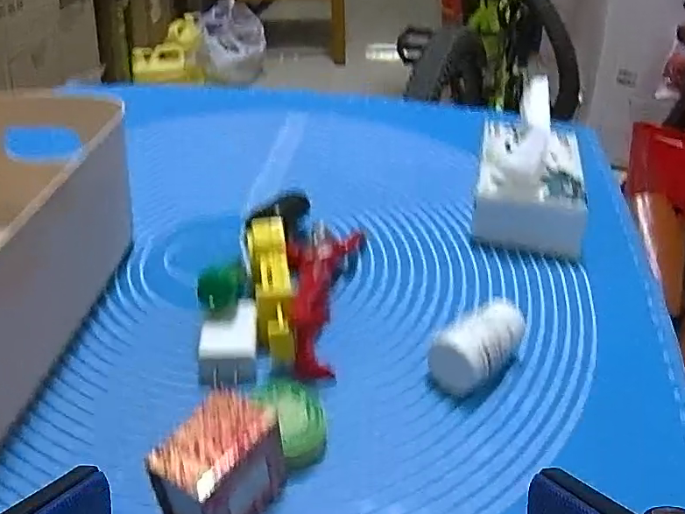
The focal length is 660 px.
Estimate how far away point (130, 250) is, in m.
0.499
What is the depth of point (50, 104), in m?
0.460
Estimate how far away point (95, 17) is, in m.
1.295
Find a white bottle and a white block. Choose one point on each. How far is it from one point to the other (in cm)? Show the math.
White bottle: at (480, 342), depth ≈ 37.6 cm
White block: at (227, 350), depth ≈ 38.8 cm
Gap across the image ≈ 14.9 cm
Depth gap = 38.8 - 37.6 = 1.2 cm
Distance = √(gap across the image² + depth gap²) = √(14.9² + 1.2²) = 14.9 cm
